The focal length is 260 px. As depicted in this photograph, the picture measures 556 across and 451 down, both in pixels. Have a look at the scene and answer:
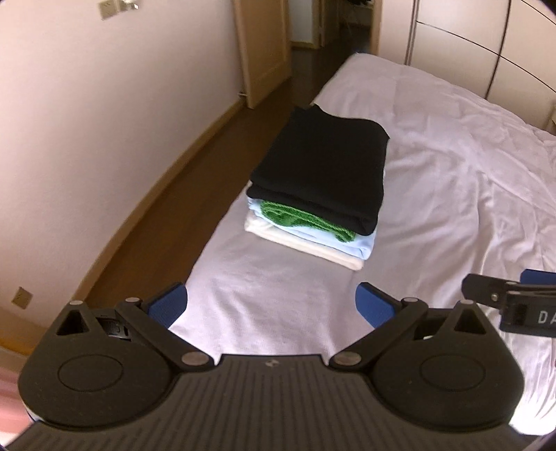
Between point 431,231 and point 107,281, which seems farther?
point 107,281

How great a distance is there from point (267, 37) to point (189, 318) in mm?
2135

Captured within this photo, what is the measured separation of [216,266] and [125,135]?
3.254 ft

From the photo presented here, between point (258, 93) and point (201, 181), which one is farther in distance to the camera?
point (258, 93)

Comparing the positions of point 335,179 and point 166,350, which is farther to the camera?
point 335,179

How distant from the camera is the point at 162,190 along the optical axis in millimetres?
1516

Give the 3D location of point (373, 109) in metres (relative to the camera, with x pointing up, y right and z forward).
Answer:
(0.375, 0.325, 0.739)

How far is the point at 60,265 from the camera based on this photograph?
0.905m

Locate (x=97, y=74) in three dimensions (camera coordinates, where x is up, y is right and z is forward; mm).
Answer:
(620, -727, 747)

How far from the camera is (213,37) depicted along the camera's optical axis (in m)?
1.278

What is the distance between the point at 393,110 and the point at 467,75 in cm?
150.7

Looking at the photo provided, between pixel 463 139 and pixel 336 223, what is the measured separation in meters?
0.612

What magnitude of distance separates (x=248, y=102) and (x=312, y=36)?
1.759 metres

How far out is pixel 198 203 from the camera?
4.769 ft

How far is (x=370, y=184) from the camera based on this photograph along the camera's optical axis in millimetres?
413

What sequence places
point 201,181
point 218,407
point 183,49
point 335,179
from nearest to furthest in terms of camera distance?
point 218,407 → point 335,179 → point 183,49 → point 201,181

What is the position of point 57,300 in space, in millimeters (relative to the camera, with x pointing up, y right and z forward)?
(-382, -1079, 913)

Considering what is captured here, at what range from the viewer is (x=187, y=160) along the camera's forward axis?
5.377ft

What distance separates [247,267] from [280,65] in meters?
2.270

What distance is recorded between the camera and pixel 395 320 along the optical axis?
3.04 inches

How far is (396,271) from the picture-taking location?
1.421ft

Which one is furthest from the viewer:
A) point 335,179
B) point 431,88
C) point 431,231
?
point 431,88

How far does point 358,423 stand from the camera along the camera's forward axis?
0.039 m
